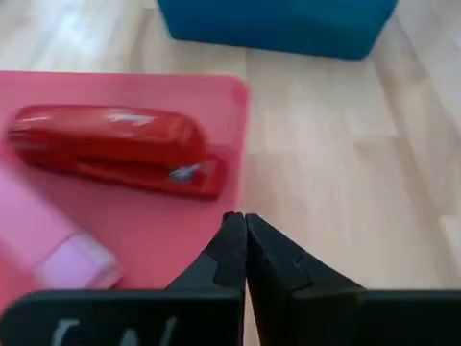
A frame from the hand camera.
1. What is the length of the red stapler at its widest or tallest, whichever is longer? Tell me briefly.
The estimated length of the red stapler is 6.7 in.
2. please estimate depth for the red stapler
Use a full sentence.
The distance from the camera to the red stapler comes out to 8.7 in.
